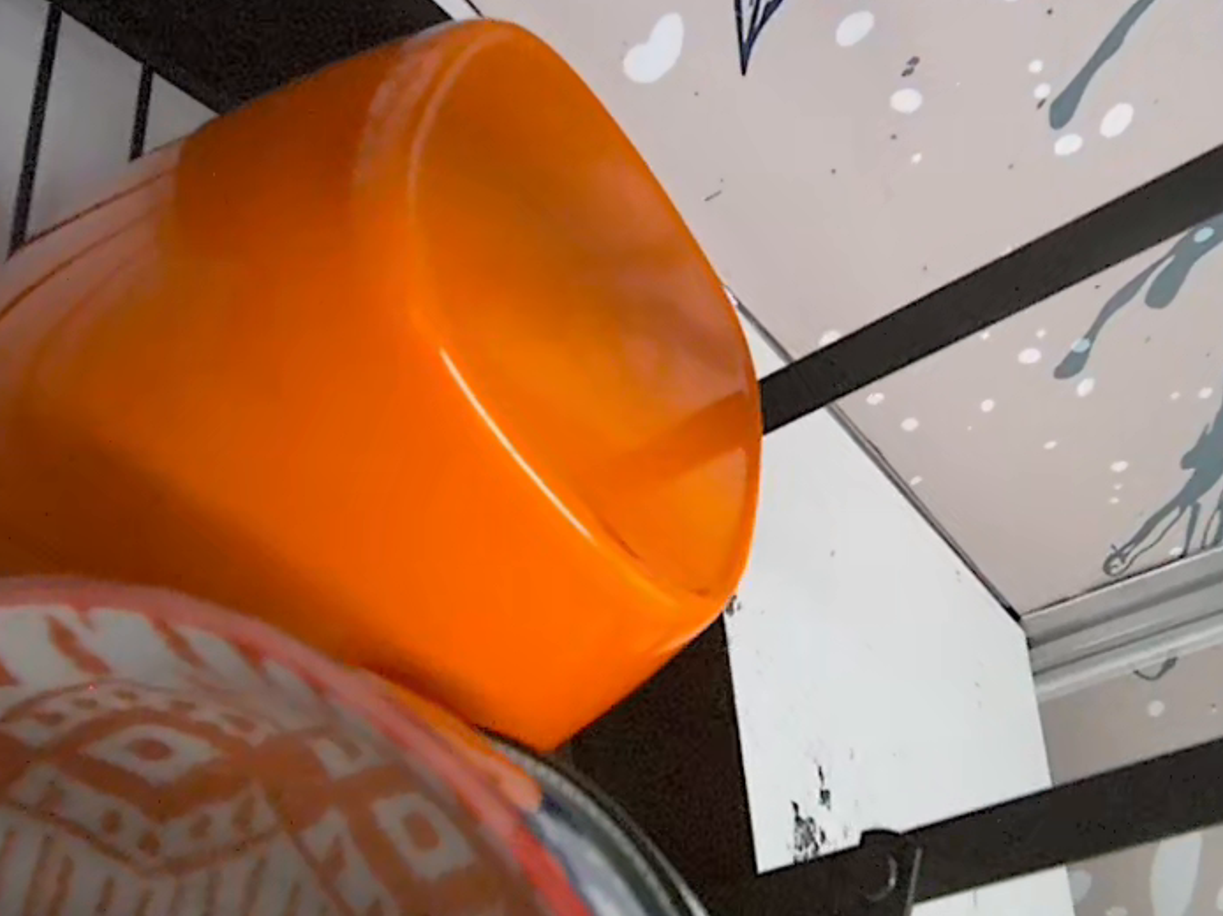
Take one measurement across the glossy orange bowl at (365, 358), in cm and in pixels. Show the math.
Physical span ≈ 11.5 cm
Edges: (41, 236), (759, 460)
Span in pixels = √((759 − 41)² + (460 − 236)²) = 752 px
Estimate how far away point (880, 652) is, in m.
0.515
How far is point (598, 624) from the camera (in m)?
0.172
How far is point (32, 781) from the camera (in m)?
0.121
